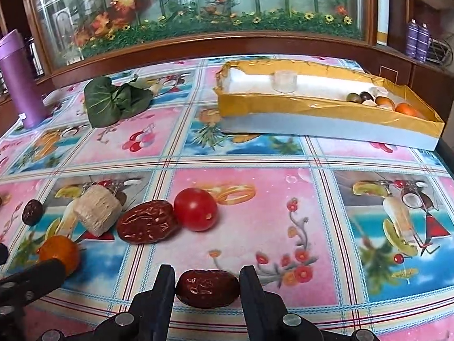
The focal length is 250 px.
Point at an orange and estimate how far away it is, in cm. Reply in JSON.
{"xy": [59, 251], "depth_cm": 15.3}
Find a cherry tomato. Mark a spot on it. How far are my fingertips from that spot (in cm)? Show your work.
Where the fingertips would meet: at (206, 275), depth ≈ 12.9 cm
Cherry tomato: at (196, 209), depth ≈ 16.4 cm
Forward = object depth − fingertip depth = 16.4 − 12.9 = 3.5 cm
Right of the fingertips ≈ -0.6 cm
Down from the fingertips ≈ -3.5 cm
Distance = √(forward² + right² + down²) = √(3.5² + (-0.6)² + (-3.5)²) = 5.0 cm
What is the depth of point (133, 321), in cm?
7.4
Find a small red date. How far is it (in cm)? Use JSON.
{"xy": [208, 287], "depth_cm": 12.2}
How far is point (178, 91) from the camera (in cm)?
38.7
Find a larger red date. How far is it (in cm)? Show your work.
Location: (147, 227)
Opposite edges: (117, 233), (175, 214)
Size in pixels = √((175 − 117)² + (233 − 214)²) = 61 px
Real size ≈ 4.3 cm
Distance = focal length × real size / size in pixels = 250 × 4.3 / 61 = 17.6 cm
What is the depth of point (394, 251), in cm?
14.1
